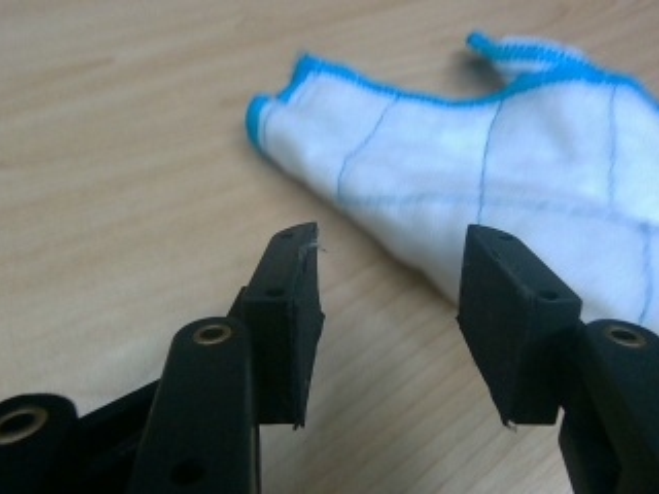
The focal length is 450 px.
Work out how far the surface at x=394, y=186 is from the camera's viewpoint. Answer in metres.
0.147m

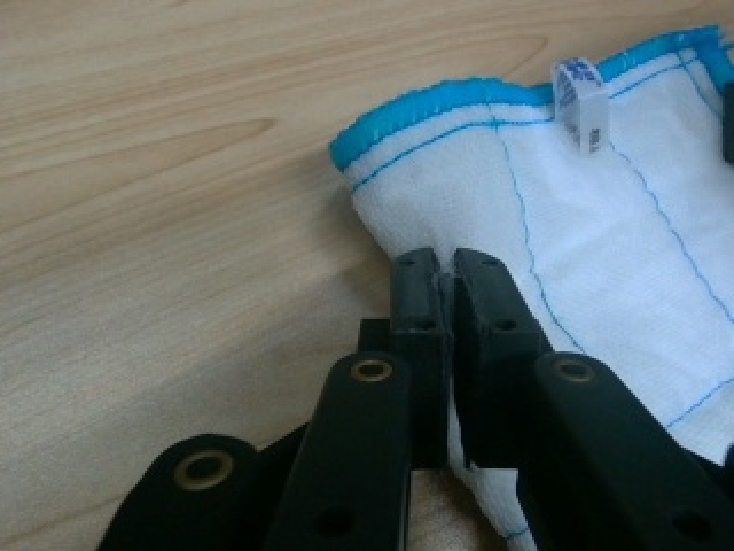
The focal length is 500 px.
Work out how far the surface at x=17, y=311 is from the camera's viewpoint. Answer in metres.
0.105m

